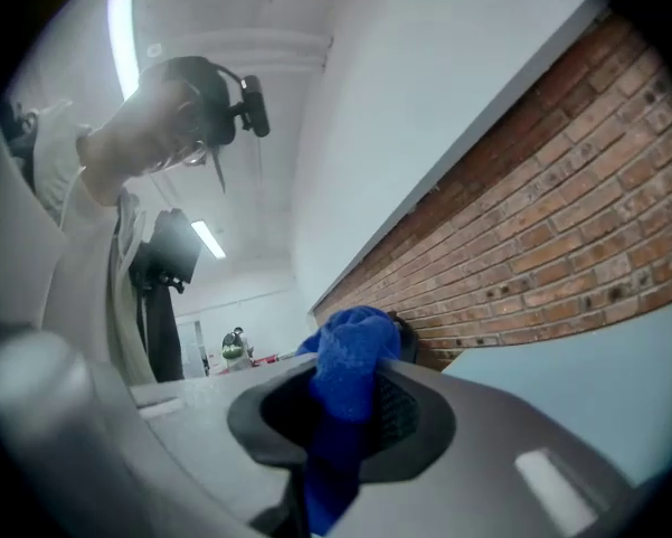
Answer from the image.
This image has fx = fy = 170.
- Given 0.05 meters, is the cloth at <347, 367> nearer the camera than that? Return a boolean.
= False
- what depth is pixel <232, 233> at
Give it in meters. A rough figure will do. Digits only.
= 2.67
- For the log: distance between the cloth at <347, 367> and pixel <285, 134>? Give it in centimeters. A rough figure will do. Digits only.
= 210
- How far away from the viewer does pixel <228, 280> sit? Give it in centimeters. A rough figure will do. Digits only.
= 331
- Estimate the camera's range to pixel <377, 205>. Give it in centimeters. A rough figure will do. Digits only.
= 76
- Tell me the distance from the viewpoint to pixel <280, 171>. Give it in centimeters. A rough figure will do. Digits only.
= 192
